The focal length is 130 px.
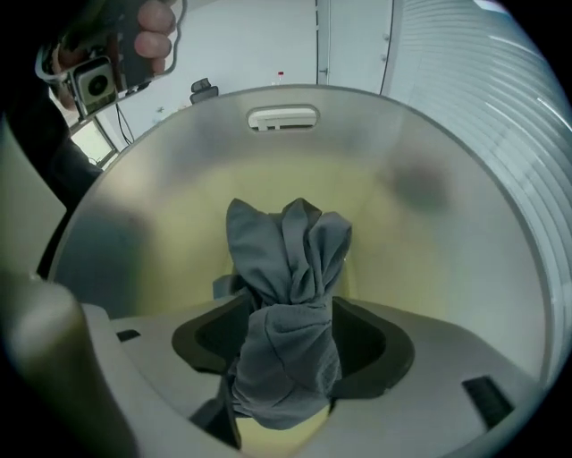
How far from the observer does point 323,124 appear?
13.1 cm

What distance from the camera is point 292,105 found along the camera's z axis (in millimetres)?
116

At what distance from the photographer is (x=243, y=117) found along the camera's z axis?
126 mm

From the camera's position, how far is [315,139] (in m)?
0.147

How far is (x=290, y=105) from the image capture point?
0.116m

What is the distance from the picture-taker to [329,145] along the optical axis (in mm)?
151

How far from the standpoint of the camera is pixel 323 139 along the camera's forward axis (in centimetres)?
14.5

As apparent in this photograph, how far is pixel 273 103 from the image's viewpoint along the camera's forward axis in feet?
0.372
